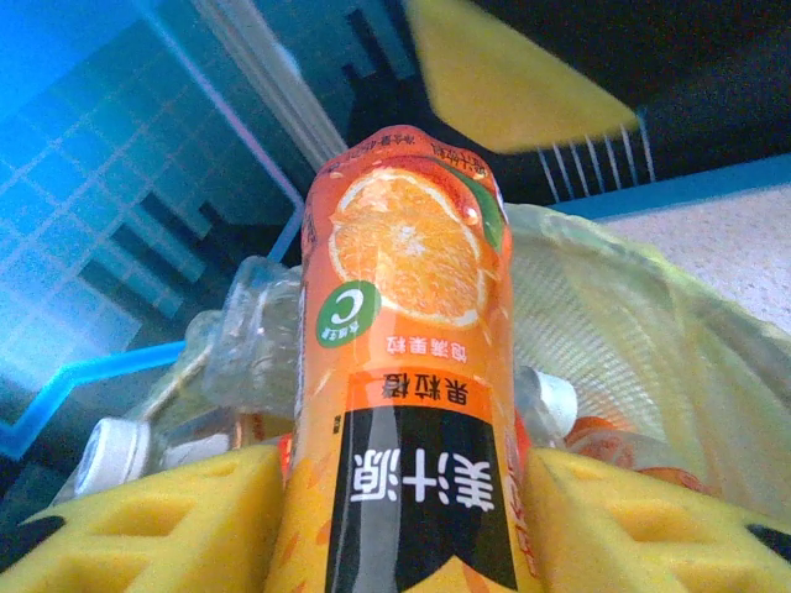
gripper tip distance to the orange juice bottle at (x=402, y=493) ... 2.1cm
